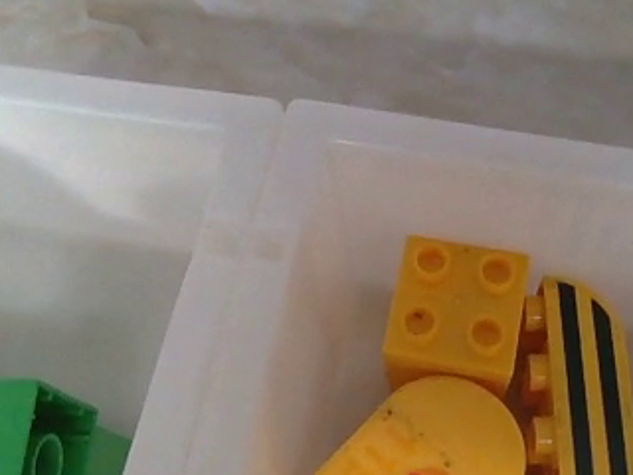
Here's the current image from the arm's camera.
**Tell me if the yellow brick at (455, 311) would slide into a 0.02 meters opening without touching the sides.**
no

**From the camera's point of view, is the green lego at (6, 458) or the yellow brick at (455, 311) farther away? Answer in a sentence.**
The yellow brick is the more distant one.

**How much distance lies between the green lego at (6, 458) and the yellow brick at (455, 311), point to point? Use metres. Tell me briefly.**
Roughly 0.102 meters.

